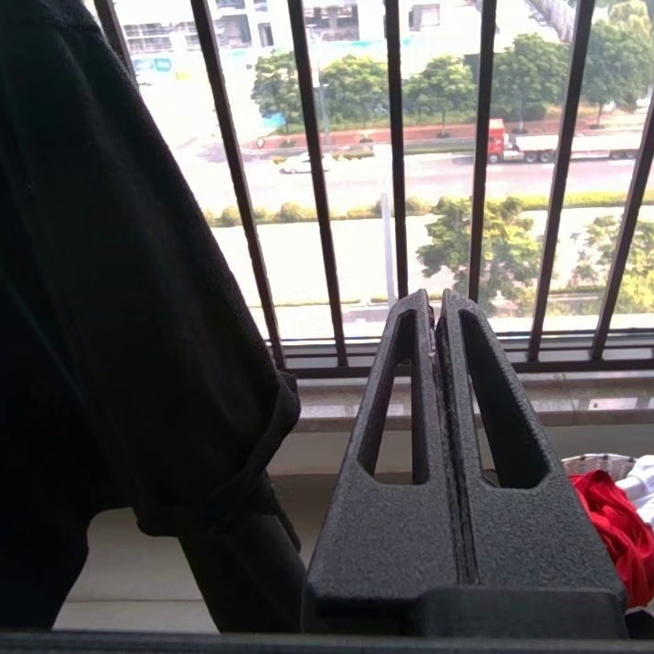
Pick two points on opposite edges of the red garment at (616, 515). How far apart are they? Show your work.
Actual size ≈ 19.4 cm
Edge pixels: (596, 471), (653, 595)
Size in the image = √((653 - 596)² + (595 - 471)²) = 136 px
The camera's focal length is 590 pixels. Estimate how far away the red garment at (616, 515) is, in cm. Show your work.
Depth = focal length · actual size / size in the image = 590 · 19.4 / 136 = 84.2 cm
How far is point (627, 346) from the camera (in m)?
1.165
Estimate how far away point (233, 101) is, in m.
0.845
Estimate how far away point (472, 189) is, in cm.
93.1
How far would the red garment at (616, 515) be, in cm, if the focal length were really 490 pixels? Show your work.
Depth = focal length · actual size / size in the image = 490 · 19.4 / 136 = 69.9 cm
